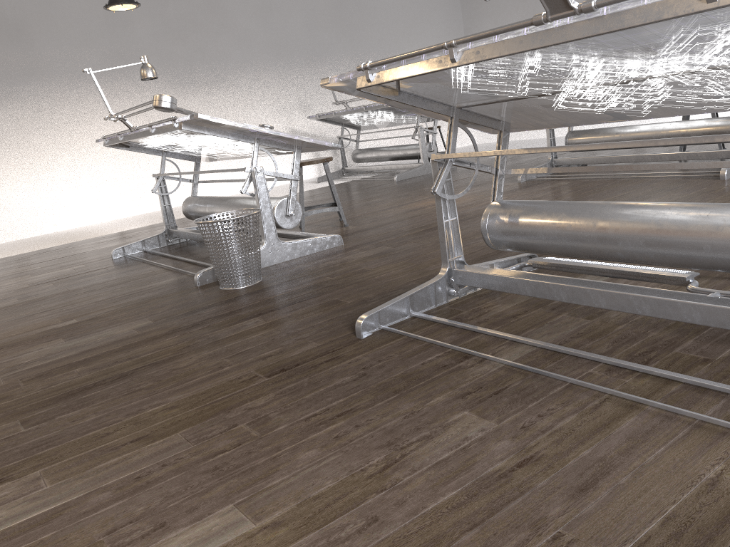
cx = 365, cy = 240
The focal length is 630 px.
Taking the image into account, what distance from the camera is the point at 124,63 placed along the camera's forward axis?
7966 mm

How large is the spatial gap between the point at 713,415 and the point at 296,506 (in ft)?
3.04

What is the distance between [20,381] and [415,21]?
31.5 feet

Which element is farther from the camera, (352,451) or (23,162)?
(23,162)

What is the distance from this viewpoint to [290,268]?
355cm

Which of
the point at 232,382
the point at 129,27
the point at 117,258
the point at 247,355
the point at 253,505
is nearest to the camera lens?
the point at 253,505

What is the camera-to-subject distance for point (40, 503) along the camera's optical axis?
1454mm

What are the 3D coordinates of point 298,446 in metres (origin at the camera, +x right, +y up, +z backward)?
(-0.16, -0.50, -1.54)

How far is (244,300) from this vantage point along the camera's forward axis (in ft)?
9.79

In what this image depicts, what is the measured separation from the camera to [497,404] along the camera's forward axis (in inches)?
62.4

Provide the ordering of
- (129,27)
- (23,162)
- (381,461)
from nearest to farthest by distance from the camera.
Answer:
(381,461) → (23,162) → (129,27)

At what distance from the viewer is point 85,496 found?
1459 millimetres

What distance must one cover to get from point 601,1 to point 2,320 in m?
3.30

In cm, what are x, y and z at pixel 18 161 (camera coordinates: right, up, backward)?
(-403, 92, -734)

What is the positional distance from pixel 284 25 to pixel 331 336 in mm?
7860

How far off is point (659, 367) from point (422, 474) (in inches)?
29.2

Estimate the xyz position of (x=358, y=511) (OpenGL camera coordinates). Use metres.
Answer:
(-0.01, -0.53, -1.24)

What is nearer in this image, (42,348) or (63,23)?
(42,348)

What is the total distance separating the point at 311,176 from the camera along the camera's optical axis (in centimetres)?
969

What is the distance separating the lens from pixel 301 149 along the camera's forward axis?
399cm

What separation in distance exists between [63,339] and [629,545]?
253 cm

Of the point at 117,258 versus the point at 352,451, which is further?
the point at 117,258

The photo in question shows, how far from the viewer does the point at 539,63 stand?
1.73 meters
